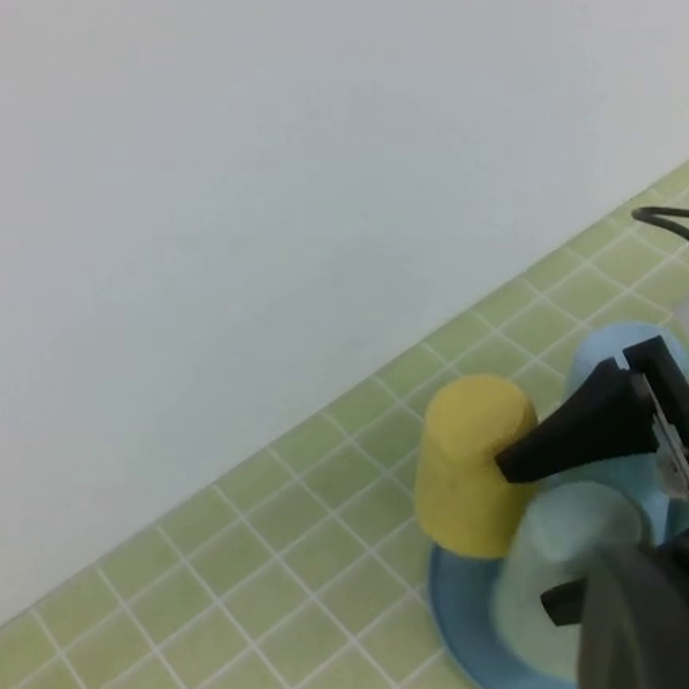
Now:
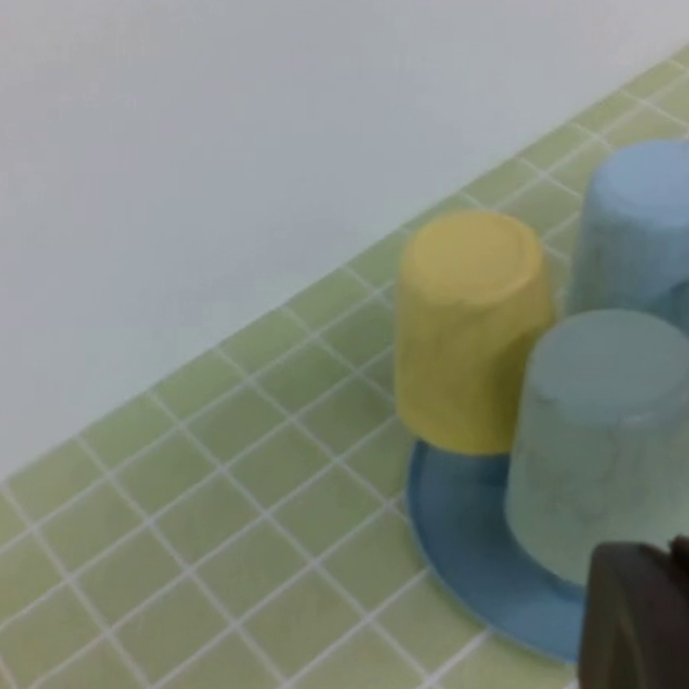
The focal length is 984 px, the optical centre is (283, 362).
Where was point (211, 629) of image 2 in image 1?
out of view
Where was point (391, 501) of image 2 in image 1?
[415, 589]
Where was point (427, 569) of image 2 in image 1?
[442, 649]
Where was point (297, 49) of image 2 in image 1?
[338, 225]
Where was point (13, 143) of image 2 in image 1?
[121, 319]
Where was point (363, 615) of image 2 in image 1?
[393, 686]
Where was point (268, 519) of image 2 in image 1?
[315, 601]
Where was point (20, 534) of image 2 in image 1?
[113, 610]
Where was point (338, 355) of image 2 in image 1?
[369, 457]
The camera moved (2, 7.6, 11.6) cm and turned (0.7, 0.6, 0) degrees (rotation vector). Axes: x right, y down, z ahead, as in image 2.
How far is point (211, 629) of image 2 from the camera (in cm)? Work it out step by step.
In image 1: out of view, so can't triangulate
Depth ≈ 43.6 cm
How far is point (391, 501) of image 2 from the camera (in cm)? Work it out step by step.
In image 1: (415, 589)
Lens distortion: small
Corrected for the turn = (415, 589) rotated by (-0.7, -0.6, 0) degrees = (405, 601)
Disparity in y = 601 - 501 = 100 px
Pixels from centre = 601 - 362 = 239 px
Depth = (focal length · move down - pixels from centre · move ahead) / disparity = (984 · 7.6 - 239 · 11.6) / 100 = (7478.4 - 2772.4) / 100 = 4706 / 100 = 47.1 cm
